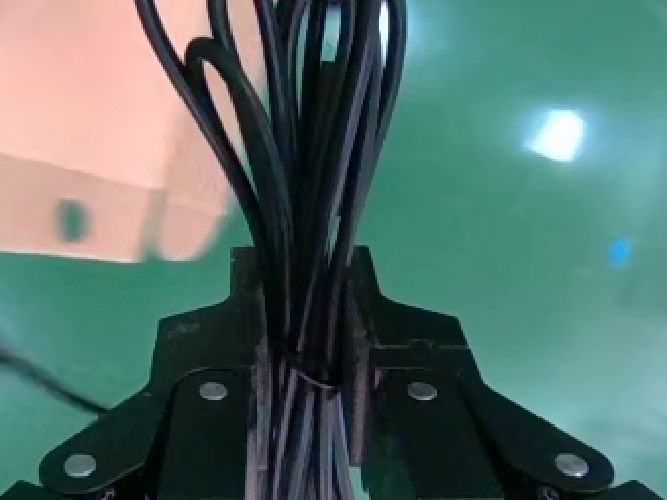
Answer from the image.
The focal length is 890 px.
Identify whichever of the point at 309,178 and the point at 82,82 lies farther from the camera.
point at 82,82
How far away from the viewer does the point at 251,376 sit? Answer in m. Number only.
0.118
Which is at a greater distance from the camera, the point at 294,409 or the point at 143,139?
point at 143,139
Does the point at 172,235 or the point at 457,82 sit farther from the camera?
point at 457,82
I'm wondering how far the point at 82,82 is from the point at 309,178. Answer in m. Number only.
0.346
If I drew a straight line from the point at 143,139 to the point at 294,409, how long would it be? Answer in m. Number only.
0.374
